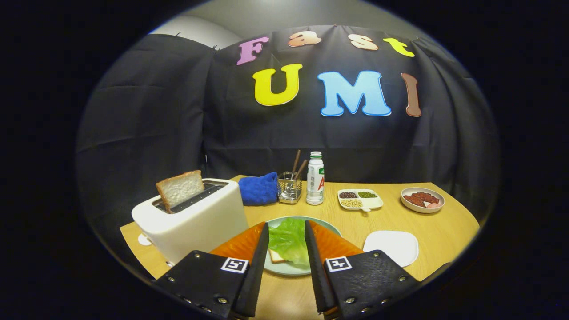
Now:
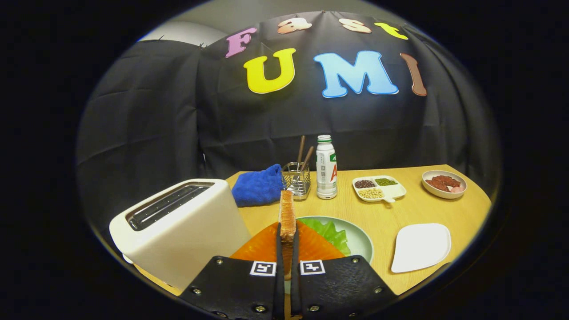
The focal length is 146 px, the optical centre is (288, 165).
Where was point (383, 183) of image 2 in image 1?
[365, 195]
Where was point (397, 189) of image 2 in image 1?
[375, 201]
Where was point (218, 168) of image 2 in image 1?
[219, 169]
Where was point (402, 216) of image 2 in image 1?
[376, 223]
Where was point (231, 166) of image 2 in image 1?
[231, 169]
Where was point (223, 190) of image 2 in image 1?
[234, 190]
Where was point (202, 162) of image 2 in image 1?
[203, 163]
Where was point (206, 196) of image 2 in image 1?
[221, 193]
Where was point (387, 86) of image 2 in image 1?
[381, 107]
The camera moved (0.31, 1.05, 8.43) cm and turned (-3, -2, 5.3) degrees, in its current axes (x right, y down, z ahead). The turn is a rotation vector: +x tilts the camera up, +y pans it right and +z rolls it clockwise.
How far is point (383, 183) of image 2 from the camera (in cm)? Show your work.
Match in image 1: (365, 195)
Lens distortion: too large to triangulate
Estimated depth ~ 42.4 cm
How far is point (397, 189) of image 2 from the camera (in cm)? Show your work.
Match in image 1: (375, 201)
Lens distortion: too large to triangulate
Estimated depth ~ 35.8 cm
